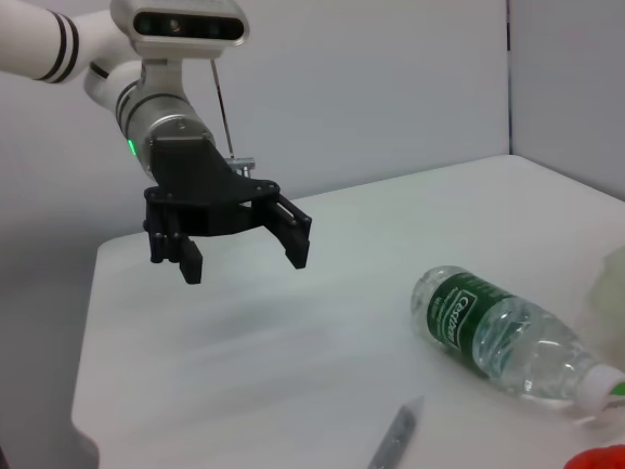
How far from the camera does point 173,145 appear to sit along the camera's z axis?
1.433 ft

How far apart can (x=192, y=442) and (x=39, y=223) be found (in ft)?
1.66

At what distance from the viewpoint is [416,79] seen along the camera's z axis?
2.967 feet

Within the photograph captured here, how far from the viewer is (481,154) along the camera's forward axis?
0.97 meters

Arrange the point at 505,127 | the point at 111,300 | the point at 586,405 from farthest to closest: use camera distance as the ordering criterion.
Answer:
the point at 505,127, the point at 111,300, the point at 586,405

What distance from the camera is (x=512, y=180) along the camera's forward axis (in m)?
0.87

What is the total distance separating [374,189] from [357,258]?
22.5 centimetres

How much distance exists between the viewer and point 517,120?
93.8cm

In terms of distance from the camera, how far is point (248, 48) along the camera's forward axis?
2.778 feet

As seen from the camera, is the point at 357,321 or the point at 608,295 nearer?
the point at 608,295

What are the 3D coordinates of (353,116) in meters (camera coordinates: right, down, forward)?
(0.057, -0.163, 0.906)

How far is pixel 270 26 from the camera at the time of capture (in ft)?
2.76

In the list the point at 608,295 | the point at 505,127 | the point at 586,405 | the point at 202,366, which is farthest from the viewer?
the point at 505,127

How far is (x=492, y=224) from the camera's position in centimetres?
74.4

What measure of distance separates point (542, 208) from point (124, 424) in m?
0.52

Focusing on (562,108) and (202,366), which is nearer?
(202,366)

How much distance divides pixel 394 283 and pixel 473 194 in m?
0.25

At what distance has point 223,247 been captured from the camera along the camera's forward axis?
79.4cm

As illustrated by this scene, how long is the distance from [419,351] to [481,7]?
1.817ft

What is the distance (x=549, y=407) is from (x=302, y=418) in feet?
0.56

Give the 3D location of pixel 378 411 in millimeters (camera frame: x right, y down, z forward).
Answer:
(47, 127, 468)

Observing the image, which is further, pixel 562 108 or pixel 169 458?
pixel 562 108

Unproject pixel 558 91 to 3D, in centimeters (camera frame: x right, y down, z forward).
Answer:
(31.1, -18.1, 82.9)
